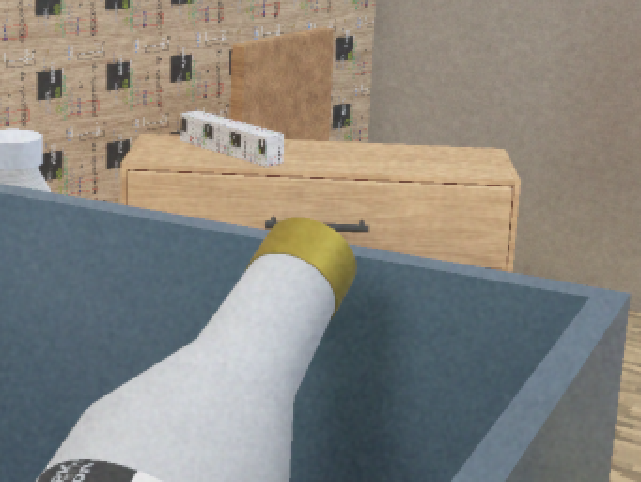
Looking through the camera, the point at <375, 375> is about 0.454 metres away.
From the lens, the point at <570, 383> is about 0.349 metres away.
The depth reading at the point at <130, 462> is 0.302 metres.
